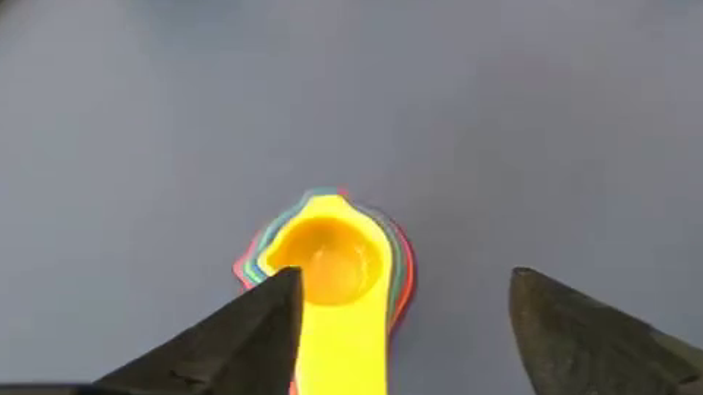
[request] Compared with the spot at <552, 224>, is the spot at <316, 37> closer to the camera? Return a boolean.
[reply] false
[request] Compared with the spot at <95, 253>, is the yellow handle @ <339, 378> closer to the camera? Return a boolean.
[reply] true
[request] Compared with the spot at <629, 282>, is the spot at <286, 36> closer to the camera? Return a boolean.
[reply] false
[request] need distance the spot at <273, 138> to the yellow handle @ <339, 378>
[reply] 20.7 cm
